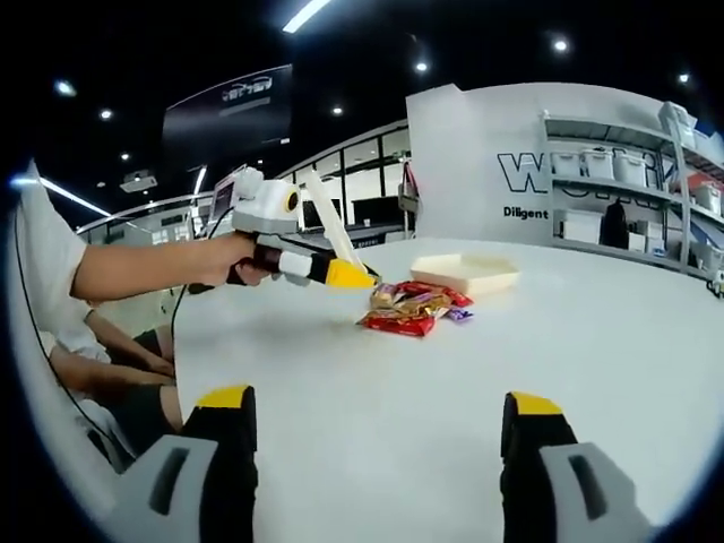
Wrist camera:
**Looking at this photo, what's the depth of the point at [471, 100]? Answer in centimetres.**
About 204.6 centimetres.

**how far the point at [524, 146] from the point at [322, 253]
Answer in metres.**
About 2.803 metres.

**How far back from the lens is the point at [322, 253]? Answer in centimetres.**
About 23.9 centimetres.

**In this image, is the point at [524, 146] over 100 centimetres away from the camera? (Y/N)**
Y.

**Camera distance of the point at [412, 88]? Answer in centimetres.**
About 237.6 centimetres.

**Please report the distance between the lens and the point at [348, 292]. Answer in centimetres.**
About 42.4 centimetres.

